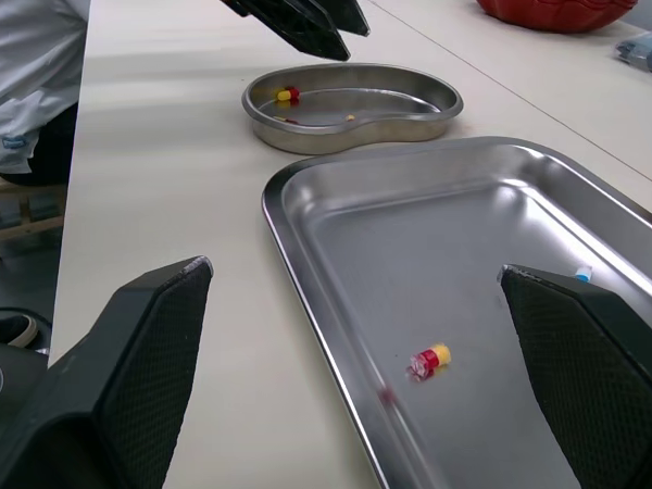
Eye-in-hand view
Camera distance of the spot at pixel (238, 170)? Roughly 28.2 cm
